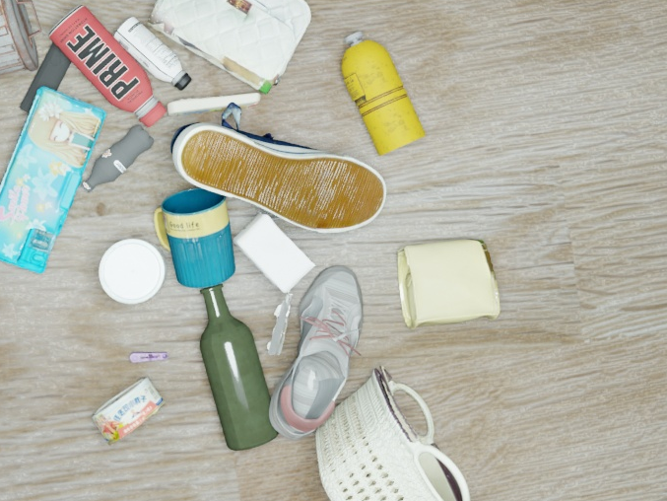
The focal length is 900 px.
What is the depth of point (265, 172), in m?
1.101
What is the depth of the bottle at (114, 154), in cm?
118.9
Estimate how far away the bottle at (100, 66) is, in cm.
118.2
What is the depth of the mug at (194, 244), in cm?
116.4
